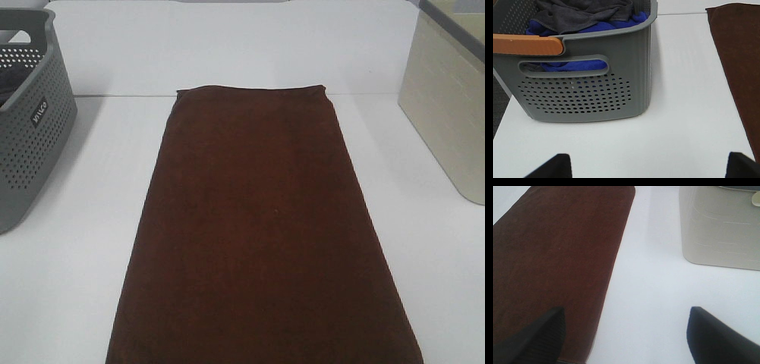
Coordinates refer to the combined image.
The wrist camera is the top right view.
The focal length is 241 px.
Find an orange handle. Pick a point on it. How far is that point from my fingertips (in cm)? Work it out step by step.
Where the fingertips would meet: pixel (648, 170), depth ≈ 12.1 cm
Orange handle: pixel (527, 44), depth ≈ 29.5 cm
Forward = object depth - fingertip depth = 29.5 - 12.1 = 17.4 cm
Right of the fingertips ≈ -14.6 cm
Down from the fingertips ≈ -10.7 cm
Distance = √(forward² + right² + down²) = √(17.4² + (-14.6)² + (-10.7)²) = 25.1 cm
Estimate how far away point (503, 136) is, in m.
0.43
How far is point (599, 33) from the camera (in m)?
0.30
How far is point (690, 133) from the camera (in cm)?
42.4
